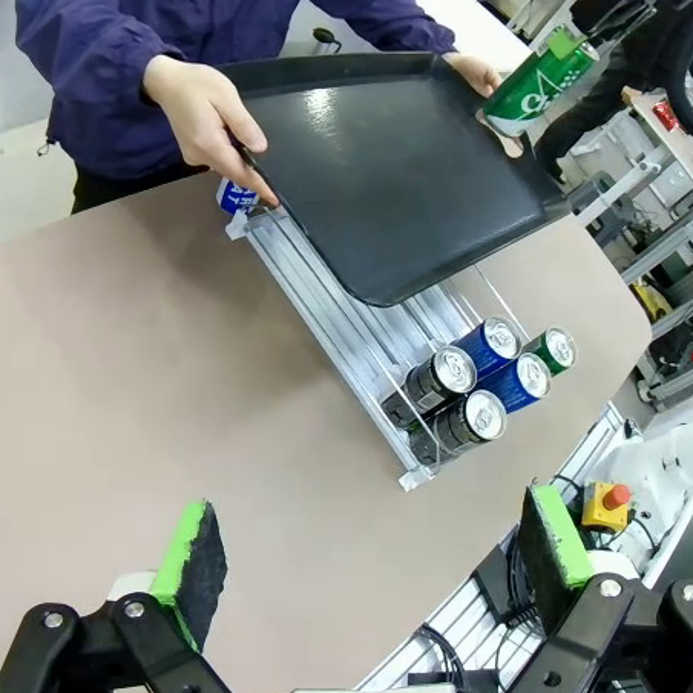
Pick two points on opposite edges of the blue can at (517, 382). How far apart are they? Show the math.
True size ≈ 4.8 cm
Endpoints: (506, 365), (530, 403)
Size in the image = √((530 - 506)² + (403 - 365)²) = 45 px
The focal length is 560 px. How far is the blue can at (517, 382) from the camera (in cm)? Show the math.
Depth = focal length × true size / size in the image = 560 × 4.8 / 45 = 59.7 cm
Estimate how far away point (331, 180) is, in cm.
51.4
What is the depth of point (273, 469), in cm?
56.0
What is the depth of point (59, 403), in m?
0.495
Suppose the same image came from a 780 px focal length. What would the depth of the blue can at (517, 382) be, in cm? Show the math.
Depth = focal length × true size / size in the image = 780 × 4.8 / 45 = 83.2 cm
